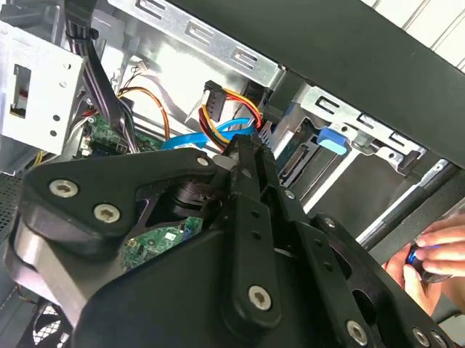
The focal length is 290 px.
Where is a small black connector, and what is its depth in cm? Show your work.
Pixel: (216, 99)
Edge pixels: (207, 101), (225, 99)
Size in pixels = sqrt((225 - 207)^2 + (101 - 99)^2) = 18 px
Real size ≈ 1.1 cm
Distance from the camera = focal length * real size / size in pixels = 290 * 1.1 / 18 = 17.7 cm
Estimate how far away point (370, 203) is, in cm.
20.9
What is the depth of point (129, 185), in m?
0.081
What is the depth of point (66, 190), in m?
0.069
